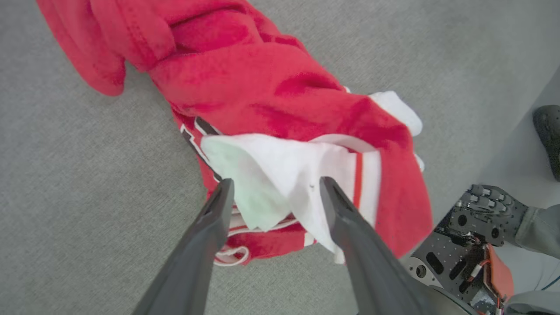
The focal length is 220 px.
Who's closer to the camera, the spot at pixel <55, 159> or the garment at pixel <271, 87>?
The garment at pixel <271, 87> is in front.

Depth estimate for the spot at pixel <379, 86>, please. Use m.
0.199 meters or so.

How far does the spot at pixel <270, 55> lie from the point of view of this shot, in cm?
That's 10.4 centimeters.

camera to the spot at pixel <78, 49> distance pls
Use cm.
It's roughly 10.9 centimeters from the lens.

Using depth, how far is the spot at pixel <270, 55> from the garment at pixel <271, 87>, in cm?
About 1.5 centimeters apart.

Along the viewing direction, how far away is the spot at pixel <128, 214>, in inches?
Its depth is about 6.1 inches.

